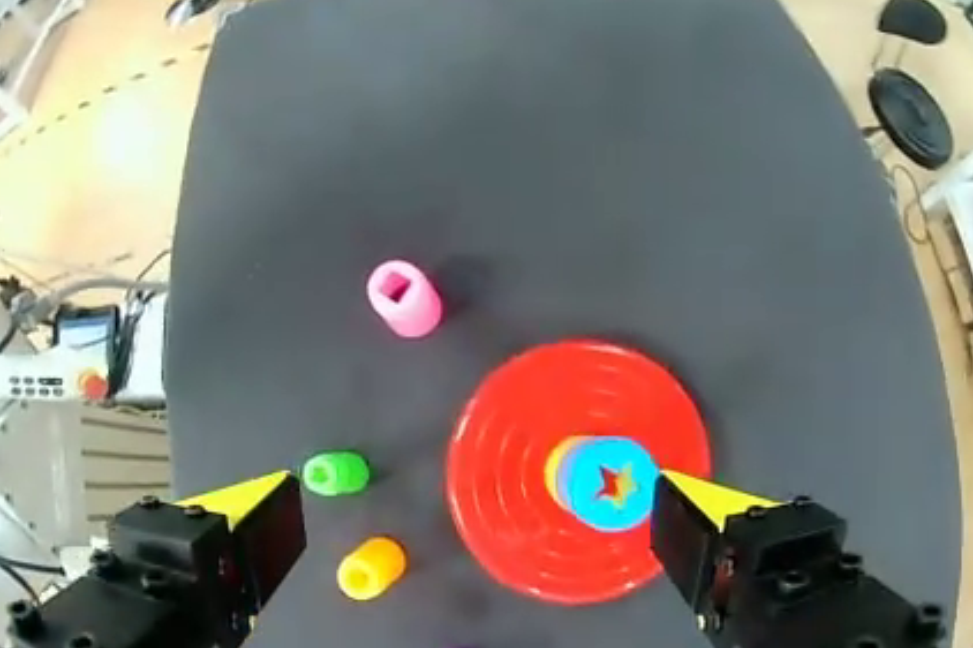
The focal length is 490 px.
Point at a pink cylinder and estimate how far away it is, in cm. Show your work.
Location: (400, 291)
Edges: (384, 317), (427, 279)
Apparent span = sqrt((427 - 384)^2 + (317 - 279)^2) = 57 px
Real span: about 3.5 cm
Depth = focal length * real span / apparent span = 490 * 3.5 / 57 = 30.1 cm
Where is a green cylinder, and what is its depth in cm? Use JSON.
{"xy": [333, 473], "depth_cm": 26.2}
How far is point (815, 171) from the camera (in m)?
0.358
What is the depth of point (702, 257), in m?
0.341
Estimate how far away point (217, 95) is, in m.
0.425
